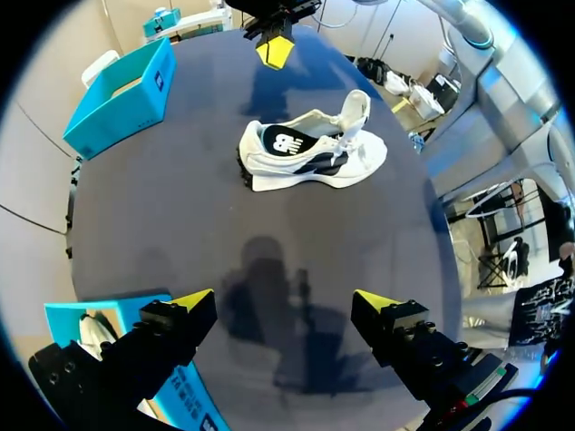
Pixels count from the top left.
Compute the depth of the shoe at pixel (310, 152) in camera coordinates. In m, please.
Close to 0.264 m.

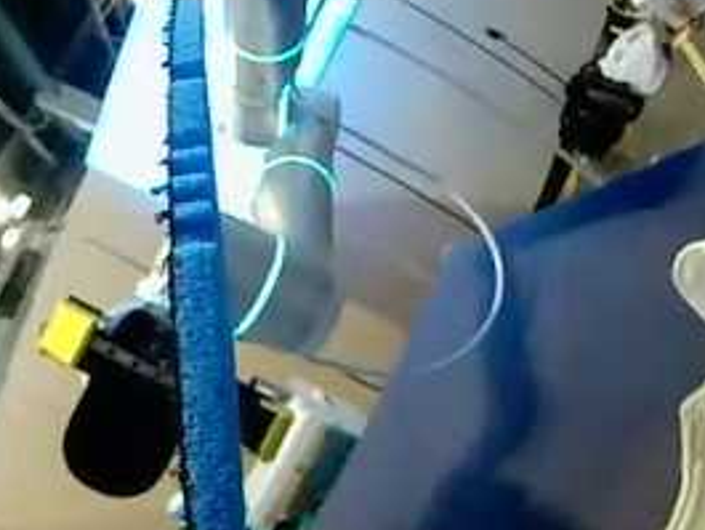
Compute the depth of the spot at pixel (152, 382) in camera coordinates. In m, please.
Close to 0.301 m.

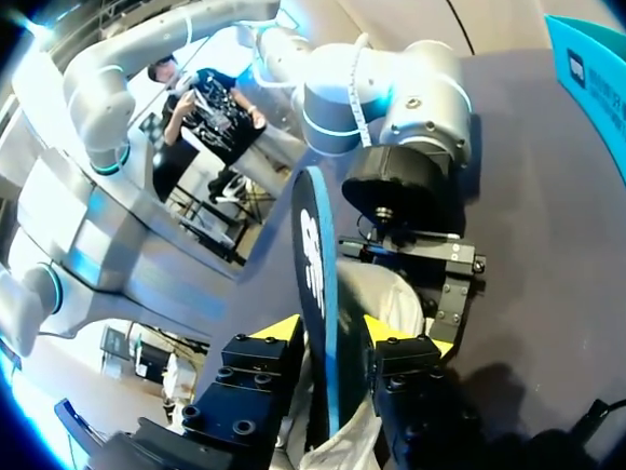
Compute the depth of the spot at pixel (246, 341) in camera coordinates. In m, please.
Close to 0.087 m.

